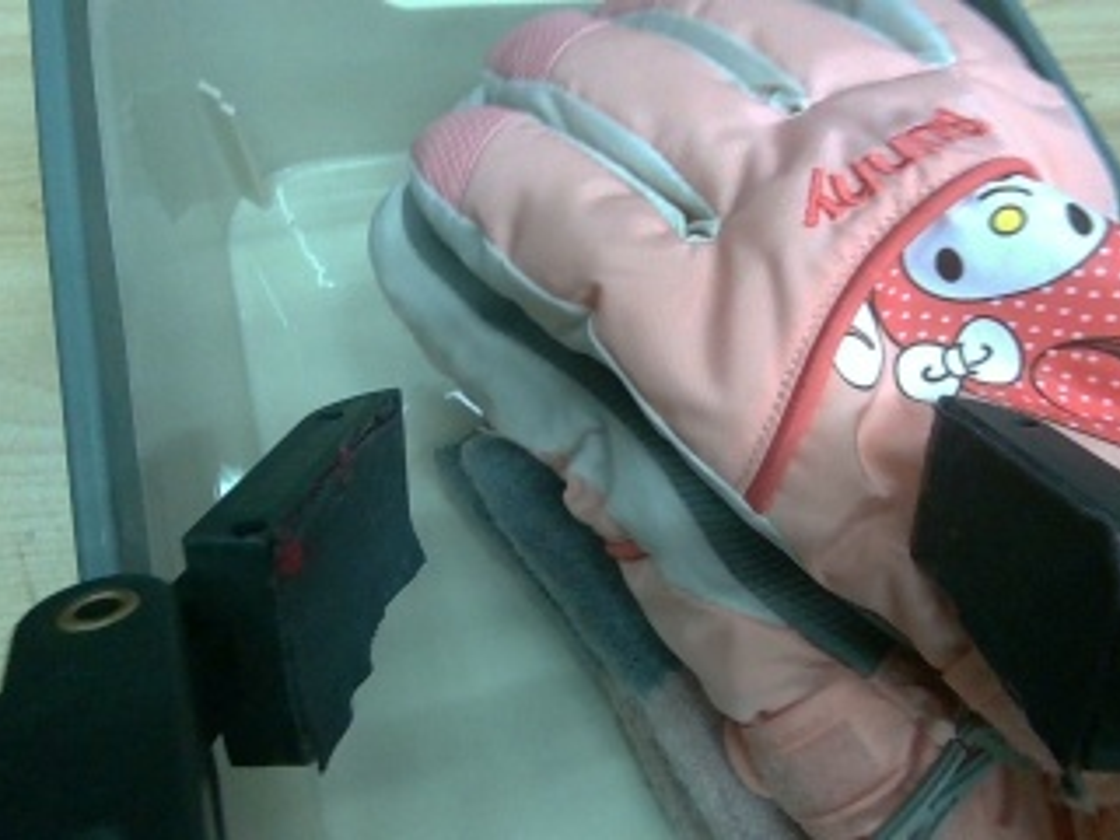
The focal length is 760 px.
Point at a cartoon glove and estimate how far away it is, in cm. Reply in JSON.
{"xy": [761, 194], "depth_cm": 11.0}
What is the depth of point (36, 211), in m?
0.202
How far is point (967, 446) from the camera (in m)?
0.081
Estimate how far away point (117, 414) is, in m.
0.105
